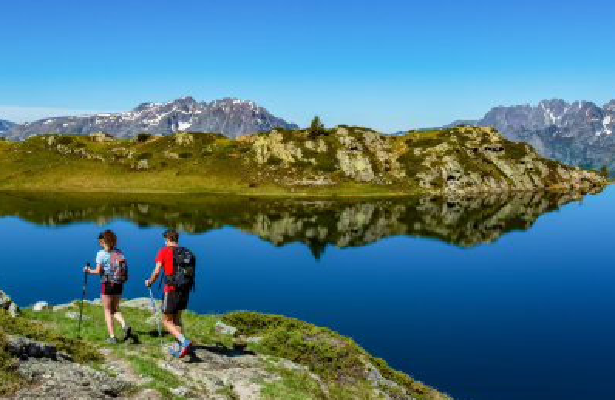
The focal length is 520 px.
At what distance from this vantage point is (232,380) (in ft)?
62.3

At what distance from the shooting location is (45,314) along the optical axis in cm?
2471

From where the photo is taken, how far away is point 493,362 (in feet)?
123

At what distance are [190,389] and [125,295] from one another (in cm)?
3180

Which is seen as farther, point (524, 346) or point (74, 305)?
point (524, 346)

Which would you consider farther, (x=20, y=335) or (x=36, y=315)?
(x=36, y=315)

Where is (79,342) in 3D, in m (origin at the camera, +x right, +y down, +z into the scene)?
(-8.58, 5.24, 18.91)

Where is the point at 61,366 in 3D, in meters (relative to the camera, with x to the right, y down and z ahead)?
(-7.75, 5.15, 15.80)

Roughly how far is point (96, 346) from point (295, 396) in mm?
7935

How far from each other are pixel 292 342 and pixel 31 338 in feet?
40.2

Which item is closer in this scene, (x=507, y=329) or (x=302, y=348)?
(x=302, y=348)

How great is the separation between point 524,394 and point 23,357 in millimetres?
27789

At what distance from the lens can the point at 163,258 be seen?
18.2 meters

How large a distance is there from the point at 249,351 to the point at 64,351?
29.8 feet

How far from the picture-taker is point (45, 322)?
2340 cm

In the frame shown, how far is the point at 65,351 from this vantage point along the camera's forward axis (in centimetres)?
1779

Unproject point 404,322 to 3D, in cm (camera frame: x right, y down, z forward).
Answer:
(728, 964, 4461)

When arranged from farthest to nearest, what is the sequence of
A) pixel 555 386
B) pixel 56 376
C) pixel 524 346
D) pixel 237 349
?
pixel 524 346 → pixel 555 386 → pixel 237 349 → pixel 56 376

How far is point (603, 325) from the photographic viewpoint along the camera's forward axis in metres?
46.9

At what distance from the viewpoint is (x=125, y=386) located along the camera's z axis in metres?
15.9

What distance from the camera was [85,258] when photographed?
59813mm

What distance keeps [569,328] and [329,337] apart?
26363 mm

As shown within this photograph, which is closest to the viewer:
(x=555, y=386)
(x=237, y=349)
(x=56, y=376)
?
(x=56, y=376)
